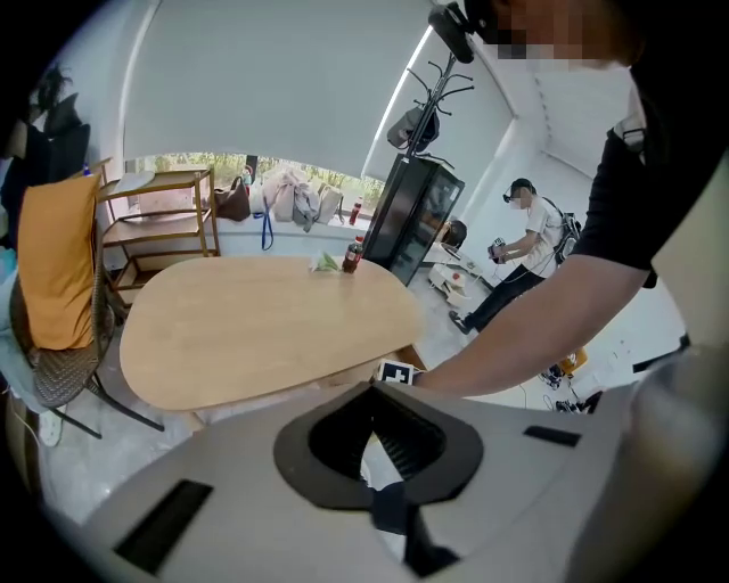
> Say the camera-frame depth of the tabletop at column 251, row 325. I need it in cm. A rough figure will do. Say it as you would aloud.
Thirty-nine centimetres.
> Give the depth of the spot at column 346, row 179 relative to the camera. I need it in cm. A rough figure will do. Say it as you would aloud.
One hundred thirty-six centimetres.
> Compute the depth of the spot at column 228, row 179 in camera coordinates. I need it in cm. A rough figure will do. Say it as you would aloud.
Eighty-six centimetres.
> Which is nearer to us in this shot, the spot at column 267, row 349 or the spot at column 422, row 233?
The spot at column 267, row 349.
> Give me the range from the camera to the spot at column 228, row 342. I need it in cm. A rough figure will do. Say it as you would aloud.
Thirty-three centimetres.
